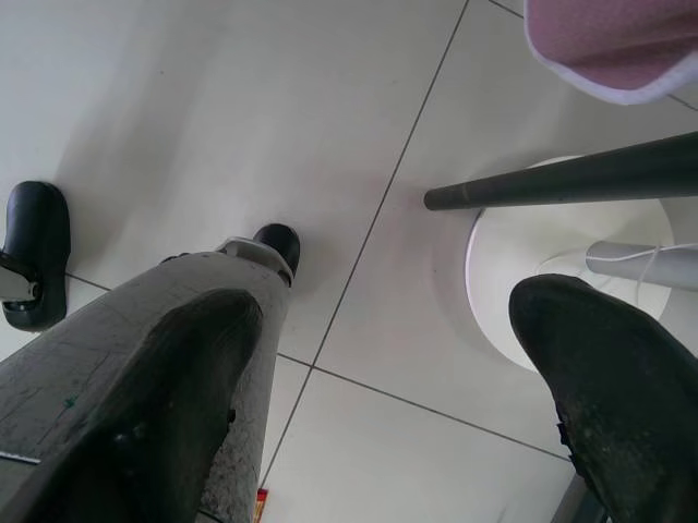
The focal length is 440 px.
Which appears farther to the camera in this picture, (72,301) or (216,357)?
(72,301)

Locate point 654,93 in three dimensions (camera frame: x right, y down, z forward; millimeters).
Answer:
(114, -61, 165)

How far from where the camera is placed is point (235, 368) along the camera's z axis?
3.45 inches

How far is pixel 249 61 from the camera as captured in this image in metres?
0.573

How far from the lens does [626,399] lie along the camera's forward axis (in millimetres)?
67

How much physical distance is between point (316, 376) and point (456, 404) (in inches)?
8.34

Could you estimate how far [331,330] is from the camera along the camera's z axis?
0.627m

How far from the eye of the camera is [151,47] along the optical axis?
0.562 metres

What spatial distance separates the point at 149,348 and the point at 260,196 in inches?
21.01

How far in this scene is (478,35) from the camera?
60.4 centimetres

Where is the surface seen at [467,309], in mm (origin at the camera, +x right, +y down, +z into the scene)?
(170, 77, 640)

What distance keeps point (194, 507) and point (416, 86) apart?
60.1 centimetres

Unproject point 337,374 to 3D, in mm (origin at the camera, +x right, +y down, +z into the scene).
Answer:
(-17, 168, 634)

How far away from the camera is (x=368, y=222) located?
0.609 metres

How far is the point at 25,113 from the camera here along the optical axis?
553 millimetres

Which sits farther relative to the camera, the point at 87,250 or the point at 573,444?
the point at 87,250

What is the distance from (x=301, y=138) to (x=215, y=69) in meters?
0.141

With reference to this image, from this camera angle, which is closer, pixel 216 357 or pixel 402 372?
pixel 216 357

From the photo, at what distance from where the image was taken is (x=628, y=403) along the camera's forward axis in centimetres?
6.6

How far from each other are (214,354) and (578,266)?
0.606 meters

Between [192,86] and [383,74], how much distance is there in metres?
0.250
